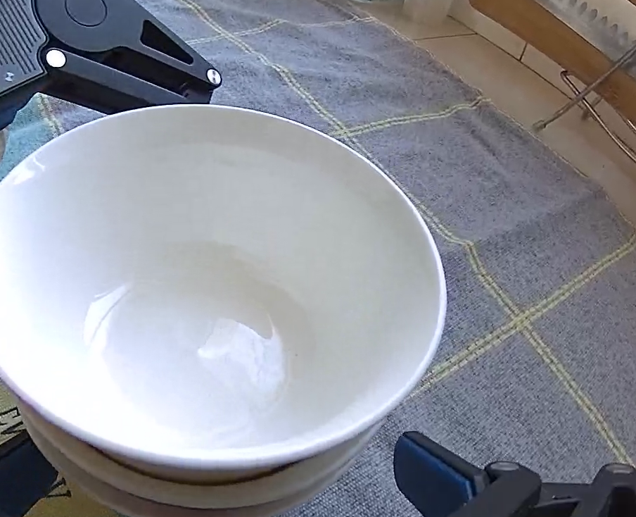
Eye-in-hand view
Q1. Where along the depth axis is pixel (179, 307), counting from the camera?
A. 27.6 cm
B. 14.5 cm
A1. B

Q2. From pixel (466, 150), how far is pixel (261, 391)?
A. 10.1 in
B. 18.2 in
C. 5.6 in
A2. A

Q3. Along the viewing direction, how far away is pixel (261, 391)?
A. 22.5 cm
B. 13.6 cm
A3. B

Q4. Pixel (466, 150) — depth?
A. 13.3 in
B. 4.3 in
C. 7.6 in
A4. A

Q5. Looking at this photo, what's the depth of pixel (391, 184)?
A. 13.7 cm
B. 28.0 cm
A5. A

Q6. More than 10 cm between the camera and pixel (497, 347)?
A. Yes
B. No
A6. A

